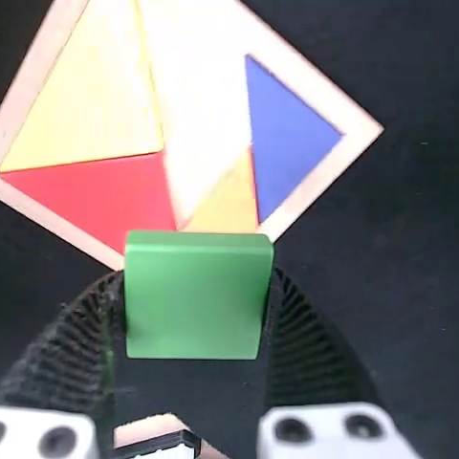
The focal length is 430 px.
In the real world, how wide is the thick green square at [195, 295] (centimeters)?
around 3.9 centimeters
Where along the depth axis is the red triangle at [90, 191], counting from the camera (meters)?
around 0.184 meters
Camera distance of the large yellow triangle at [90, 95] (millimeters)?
around 165 millimeters
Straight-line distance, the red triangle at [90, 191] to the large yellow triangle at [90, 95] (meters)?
around 0.040 meters
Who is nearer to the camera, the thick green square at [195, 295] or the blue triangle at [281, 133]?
the thick green square
